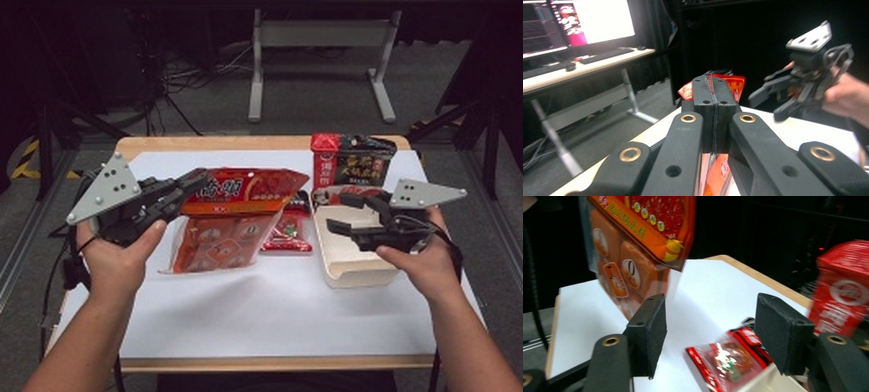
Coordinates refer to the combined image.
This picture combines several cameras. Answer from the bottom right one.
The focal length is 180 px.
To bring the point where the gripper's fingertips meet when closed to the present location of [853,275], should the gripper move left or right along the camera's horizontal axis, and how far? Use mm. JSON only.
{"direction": "right", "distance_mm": 131}

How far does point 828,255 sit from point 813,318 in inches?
2.80

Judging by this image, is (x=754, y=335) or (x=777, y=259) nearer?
(x=754, y=335)

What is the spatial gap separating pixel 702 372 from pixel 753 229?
144.2 centimetres

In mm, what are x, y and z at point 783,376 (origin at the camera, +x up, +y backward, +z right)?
(-102, -217, 109)

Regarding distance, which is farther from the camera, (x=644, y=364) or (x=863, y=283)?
(x=863, y=283)

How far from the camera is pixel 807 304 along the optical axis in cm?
44.5

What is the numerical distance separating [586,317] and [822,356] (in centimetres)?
43.4

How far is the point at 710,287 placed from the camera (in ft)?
1.62

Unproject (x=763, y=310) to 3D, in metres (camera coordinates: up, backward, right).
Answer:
(-0.008, -0.093, 0.036)

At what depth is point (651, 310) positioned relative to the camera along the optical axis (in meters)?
0.08

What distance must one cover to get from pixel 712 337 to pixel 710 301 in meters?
0.12

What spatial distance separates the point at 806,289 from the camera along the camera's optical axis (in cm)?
172.4

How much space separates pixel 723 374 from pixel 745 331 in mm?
108

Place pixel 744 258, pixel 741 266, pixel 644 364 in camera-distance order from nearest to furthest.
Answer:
pixel 644 364
pixel 741 266
pixel 744 258

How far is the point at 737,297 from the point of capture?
452 mm

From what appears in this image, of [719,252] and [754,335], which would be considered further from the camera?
[719,252]

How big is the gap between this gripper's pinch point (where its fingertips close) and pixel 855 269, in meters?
0.14

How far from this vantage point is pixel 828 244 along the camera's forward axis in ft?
5.65

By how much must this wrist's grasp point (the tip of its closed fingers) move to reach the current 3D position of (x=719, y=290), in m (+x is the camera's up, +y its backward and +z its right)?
(0.014, -0.364, 0.054)

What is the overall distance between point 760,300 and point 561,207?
0.31 meters

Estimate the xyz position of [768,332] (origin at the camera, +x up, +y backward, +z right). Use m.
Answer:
(-0.019, -0.088, 0.036)

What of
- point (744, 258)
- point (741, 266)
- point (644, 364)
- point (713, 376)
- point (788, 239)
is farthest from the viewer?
point (744, 258)

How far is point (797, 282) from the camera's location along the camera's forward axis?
1.73m

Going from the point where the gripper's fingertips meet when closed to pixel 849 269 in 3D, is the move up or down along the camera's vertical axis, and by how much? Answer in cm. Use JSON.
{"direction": "up", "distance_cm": 2.8}

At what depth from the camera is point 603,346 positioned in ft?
0.20

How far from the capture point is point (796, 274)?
1.68 m
